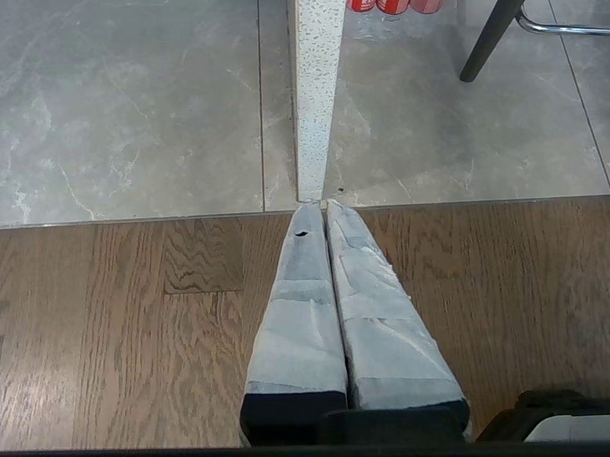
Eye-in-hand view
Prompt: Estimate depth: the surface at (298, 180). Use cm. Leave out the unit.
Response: 66.0

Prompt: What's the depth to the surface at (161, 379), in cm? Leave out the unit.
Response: 61.5

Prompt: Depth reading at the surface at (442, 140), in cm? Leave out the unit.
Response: 77.3

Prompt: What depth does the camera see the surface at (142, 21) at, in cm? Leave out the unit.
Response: 85.9

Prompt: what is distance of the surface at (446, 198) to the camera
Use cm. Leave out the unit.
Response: 73.4

